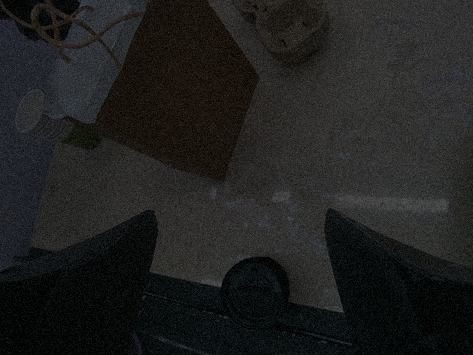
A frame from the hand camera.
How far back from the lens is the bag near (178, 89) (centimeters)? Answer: around 36.9 cm
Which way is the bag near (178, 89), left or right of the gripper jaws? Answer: left
